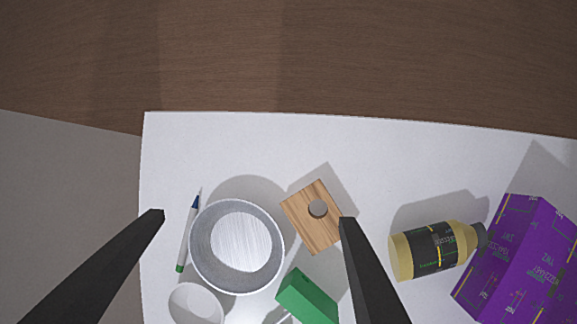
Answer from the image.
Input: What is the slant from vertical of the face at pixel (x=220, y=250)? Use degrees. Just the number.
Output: 90
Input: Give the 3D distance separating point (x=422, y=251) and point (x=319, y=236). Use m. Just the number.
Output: 0.113
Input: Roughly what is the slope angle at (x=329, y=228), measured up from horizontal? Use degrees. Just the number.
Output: 0
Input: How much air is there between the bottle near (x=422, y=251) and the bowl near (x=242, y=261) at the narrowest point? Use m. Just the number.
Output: 0.117
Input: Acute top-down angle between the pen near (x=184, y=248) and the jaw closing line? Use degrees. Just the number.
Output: 74
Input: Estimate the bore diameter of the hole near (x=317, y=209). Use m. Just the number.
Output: 0.022
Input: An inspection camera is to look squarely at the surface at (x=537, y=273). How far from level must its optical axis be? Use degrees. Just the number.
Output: 90
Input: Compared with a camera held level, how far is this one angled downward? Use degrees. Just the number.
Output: 83
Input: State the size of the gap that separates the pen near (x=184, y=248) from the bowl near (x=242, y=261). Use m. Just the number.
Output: 0.014
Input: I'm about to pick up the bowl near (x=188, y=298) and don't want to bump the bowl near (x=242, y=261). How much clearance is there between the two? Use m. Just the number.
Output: 0.009
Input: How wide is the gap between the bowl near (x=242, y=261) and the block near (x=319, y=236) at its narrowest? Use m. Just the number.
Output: 0.014
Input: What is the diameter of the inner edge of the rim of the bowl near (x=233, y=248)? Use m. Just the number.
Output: 0.112
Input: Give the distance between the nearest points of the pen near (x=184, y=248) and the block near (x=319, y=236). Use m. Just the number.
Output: 0.104
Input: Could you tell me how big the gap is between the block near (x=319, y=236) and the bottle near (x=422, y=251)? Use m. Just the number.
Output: 0.042
